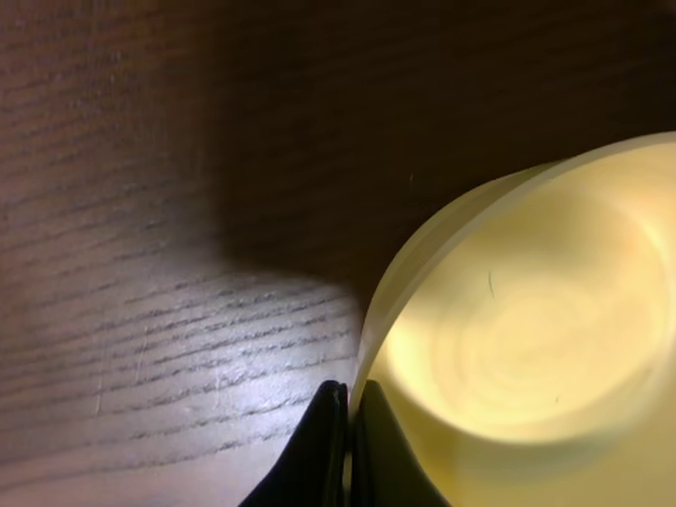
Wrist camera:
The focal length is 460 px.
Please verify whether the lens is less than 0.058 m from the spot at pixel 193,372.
nope
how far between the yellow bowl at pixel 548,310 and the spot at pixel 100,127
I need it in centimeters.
12.0 cm
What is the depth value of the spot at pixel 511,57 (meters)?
0.112 m
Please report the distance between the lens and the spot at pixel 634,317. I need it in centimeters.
11.9 cm
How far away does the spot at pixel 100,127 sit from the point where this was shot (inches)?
4.3 in
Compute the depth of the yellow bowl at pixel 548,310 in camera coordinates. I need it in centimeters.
11.7 cm
